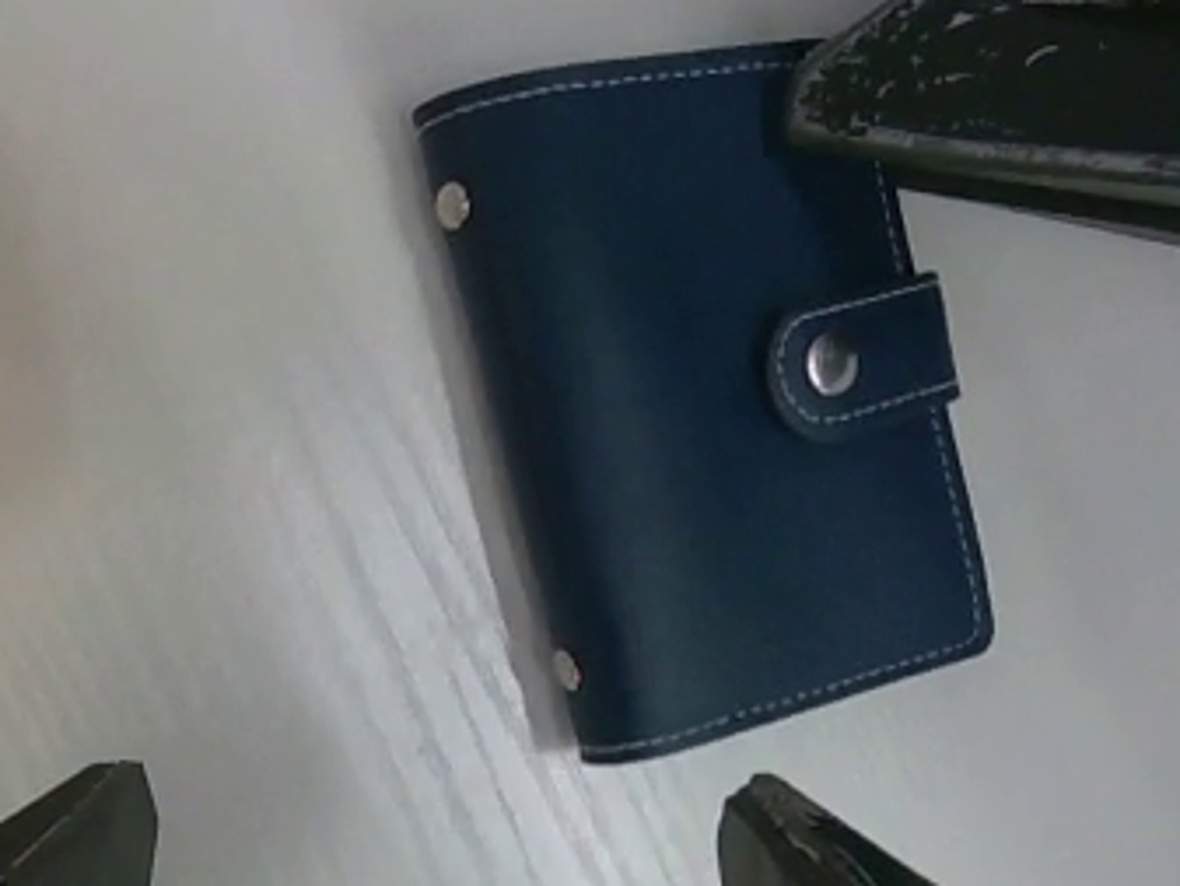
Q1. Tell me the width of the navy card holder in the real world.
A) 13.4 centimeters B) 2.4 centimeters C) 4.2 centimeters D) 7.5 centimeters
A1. D

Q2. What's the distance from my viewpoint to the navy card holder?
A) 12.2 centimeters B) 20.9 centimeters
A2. B

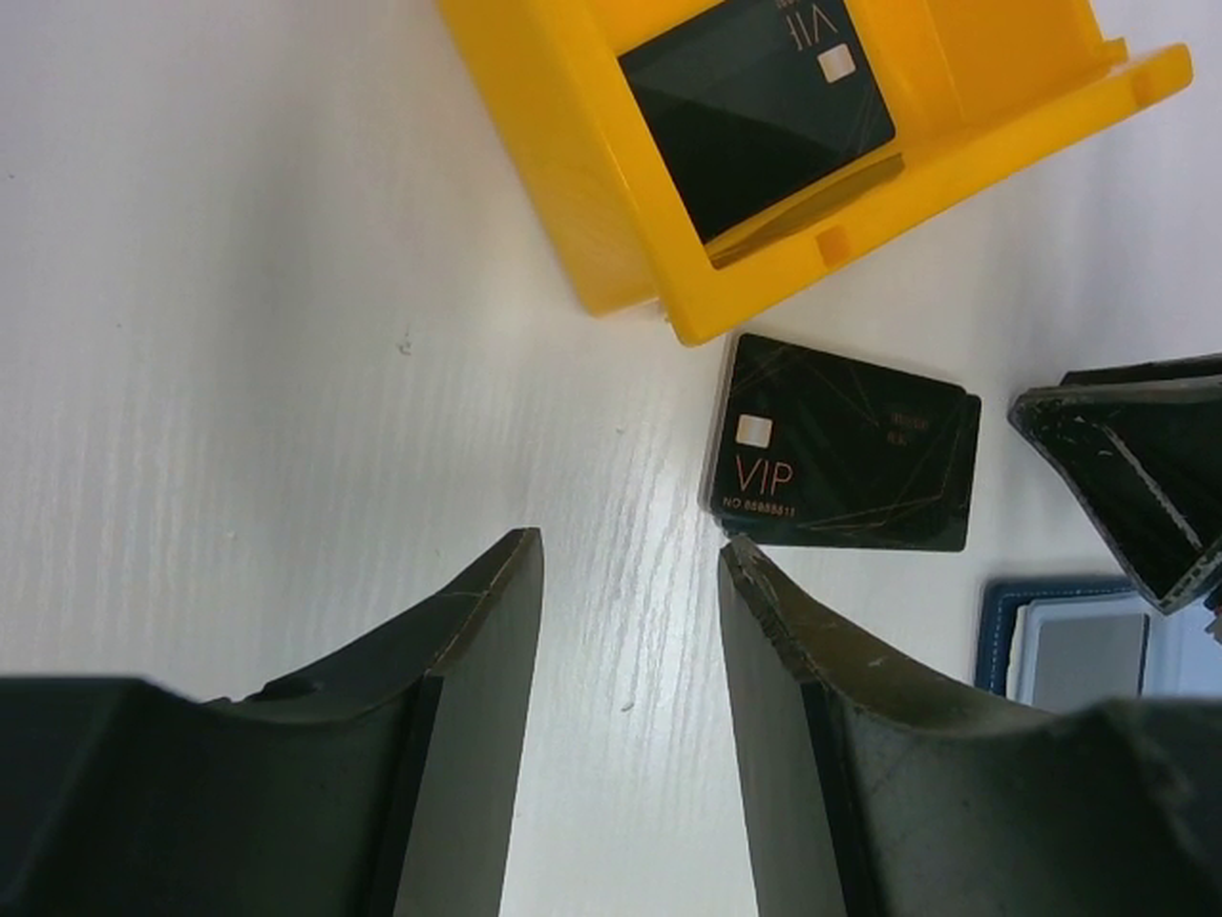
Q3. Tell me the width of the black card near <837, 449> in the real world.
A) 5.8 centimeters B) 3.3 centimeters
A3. A

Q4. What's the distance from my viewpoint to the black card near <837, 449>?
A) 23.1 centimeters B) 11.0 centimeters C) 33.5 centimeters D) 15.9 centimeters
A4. A

